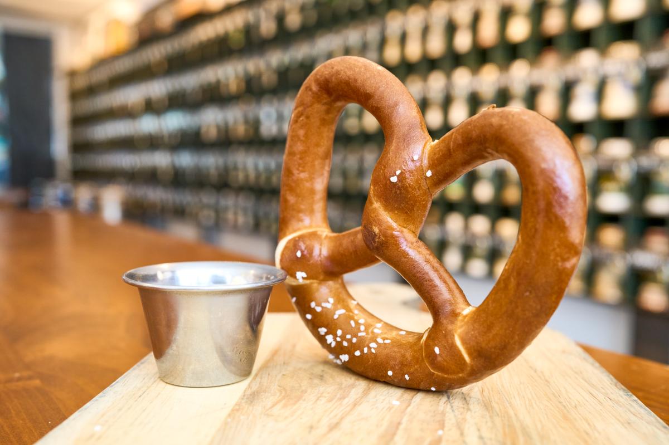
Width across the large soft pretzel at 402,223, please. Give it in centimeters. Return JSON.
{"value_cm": 13.5}
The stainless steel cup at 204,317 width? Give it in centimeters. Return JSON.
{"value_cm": 5.9}
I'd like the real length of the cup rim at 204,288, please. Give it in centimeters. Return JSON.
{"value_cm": 6.7}
